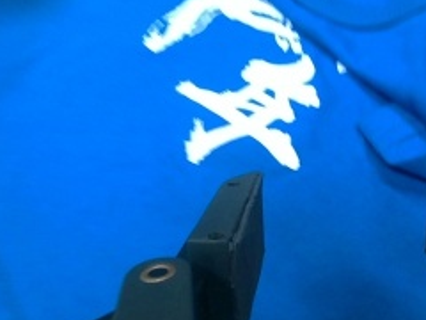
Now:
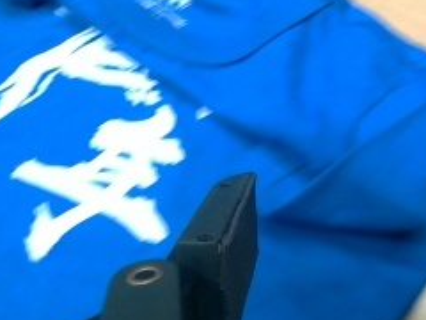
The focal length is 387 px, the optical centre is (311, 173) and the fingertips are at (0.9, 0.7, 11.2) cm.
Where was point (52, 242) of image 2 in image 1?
[207, 150]
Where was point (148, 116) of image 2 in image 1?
[289, 62]
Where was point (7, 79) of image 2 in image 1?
[175, 8]
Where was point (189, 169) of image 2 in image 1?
[324, 114]
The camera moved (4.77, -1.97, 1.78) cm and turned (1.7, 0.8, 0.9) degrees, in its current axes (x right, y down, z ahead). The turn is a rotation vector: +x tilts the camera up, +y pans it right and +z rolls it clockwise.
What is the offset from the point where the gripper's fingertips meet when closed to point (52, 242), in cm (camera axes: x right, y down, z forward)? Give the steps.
In image 1: (207, 150)
Lens distortion: small
With the camera's turn undone = (207, 150) rotated by (-1.7, -0.8, -0.9) degrees = (201, 163)
Shift in x = 201 - 52 = 149 px
Pixels from centre = 201 - 311 = -110 px
Depth = (focal length × move right - pixels from centre × move ahead) / shift = (387 × 4.77 - (-110) × 1.78) / 149 = (1845.99 - (-195.8)) / 149 = 2041.79 / 149 = 13.7 cm
Right of the camera = (x - centre x) × depth / focal length = (52 - 311) × 13.7 / 387 = -9.2 cm
Down from the camera = (y - centre y) × depth / focal length = (242 - 173) × 13.7 / 387 = 2.4 cm
From the fingertips = (right, down, depth) - fingertips = (-9.2, 2.4, 13.7) - (0.9, 0.7, 11.2) = (-10.1, 1.7, 2.5) cm
Between the fingers? no
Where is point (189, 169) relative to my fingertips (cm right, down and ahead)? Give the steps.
In image 1: (324, 114)
Lens distortion: small
With the camera's turn undone = (324, 114) rotated by (-1.7, -0.8, -0.9) degrees = (318, 126)
Shift in x = 318 - 189 = 129 px
Pixels from centre = 318 - 311 = 7 px
Depth = (focal length × move right - pixels from centre × move ahead) / shift = (387 × 4.77 - 7 × 1.78) / 129 = (1845.99 - 12.46) / 129 = 1833.53 / 129 = 14.2 cm
Right of the camera = (x - centre x) × depth / focal length = (189 - 311) × 14.2 / 387 = -4.5 cm
Down from the camera = (y - centre y) × depth / focal length = (169 - 173) × 14.2 / 387 = -0.1 cm
From the fingertips = (right, down, depth) - fingertips = (-4.5, -0.1, 14.2) - (0.9, 0.7, 11.2) = (-5.4, -0.8, 3.0) cm
Between the fingers? no
